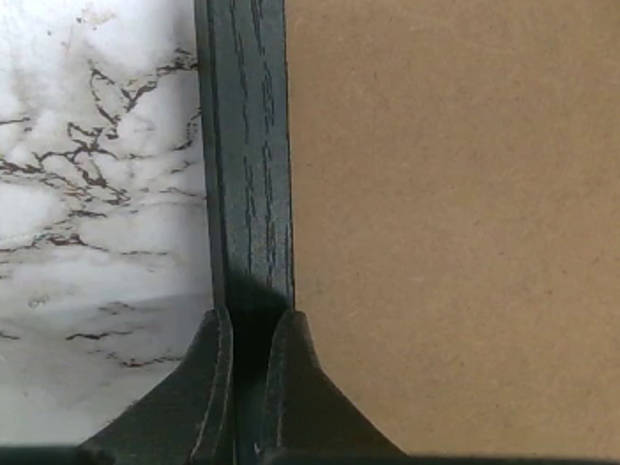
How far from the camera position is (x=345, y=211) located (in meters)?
0.155

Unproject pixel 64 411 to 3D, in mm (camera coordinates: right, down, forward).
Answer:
(-56, 41, 155)

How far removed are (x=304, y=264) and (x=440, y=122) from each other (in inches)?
1.73

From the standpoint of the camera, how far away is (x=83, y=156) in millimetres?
142

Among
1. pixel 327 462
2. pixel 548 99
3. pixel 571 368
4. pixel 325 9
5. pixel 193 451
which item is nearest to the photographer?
pixel 327 462

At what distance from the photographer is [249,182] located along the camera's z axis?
0.140m

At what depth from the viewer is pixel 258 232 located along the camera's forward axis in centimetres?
14.2

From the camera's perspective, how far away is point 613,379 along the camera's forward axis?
192 mm

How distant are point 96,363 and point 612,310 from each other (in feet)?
0.435

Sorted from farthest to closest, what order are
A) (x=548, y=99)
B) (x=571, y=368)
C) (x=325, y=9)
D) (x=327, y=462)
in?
(x=571, y=368) → (x=548, y=99) → (x=325, y=9) → (x=327, y=462)

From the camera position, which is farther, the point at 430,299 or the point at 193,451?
the point at 430,299

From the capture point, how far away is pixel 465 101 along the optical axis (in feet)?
0.515

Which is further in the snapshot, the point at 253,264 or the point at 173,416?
the point at 253,264

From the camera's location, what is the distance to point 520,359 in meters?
0.180

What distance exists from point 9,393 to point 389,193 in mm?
95

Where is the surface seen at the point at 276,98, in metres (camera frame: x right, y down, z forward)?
(-0.007, -0.027, 0.138)

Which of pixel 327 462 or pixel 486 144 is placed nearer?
pixel 327 462

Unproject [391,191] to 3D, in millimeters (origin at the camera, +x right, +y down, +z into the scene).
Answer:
(18, -9, 157)

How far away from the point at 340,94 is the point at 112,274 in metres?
0.063

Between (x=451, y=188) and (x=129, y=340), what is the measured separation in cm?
8.1

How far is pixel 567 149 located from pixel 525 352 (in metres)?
0.053

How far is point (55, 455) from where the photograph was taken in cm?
3.9

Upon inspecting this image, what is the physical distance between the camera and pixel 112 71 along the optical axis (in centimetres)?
14.0
